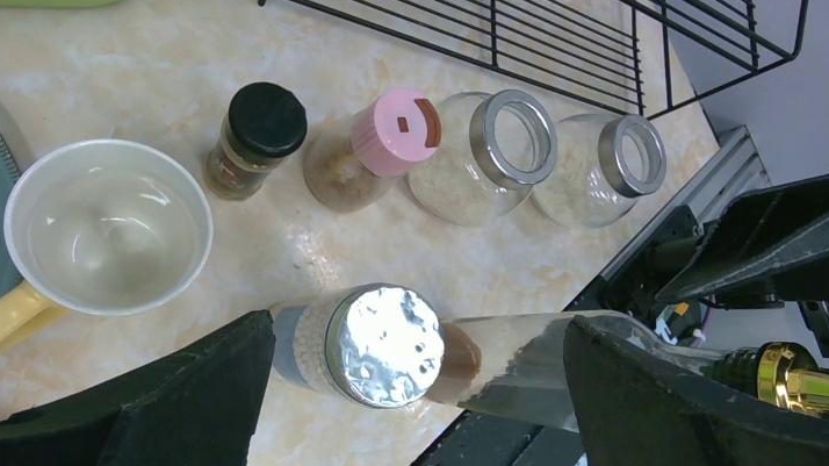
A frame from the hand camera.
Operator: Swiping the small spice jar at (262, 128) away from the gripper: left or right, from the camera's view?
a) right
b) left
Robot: b)
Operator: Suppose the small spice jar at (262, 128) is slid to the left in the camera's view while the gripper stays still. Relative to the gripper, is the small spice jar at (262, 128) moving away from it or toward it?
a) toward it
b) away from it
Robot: b)
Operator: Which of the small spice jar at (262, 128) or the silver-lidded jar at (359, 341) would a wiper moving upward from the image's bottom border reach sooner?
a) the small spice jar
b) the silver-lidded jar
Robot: b)
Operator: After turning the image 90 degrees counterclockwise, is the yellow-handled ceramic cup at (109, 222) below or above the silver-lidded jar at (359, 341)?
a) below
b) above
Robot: a)
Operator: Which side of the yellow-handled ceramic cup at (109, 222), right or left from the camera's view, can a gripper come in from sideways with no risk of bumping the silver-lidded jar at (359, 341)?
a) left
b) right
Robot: a)
